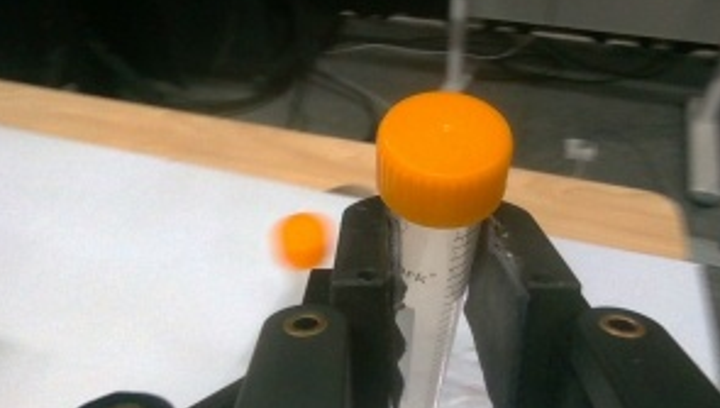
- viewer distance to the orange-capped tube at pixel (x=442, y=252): 8.0 cm
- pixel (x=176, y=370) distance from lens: 29.6 cm
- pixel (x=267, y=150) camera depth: 49.2 cm
